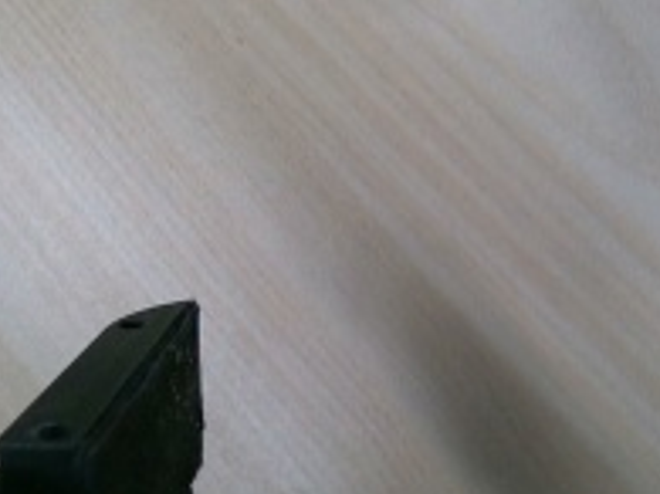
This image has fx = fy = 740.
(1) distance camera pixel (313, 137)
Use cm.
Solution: approximately 15.5 cm
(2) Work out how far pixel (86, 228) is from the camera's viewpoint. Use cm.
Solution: approximately 16.2 cm
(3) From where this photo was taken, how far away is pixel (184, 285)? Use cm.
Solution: approximately 15.8 cm
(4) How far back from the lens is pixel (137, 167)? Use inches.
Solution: approximately 6.3 in
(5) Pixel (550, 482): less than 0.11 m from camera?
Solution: no
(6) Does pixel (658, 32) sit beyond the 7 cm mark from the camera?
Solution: yes
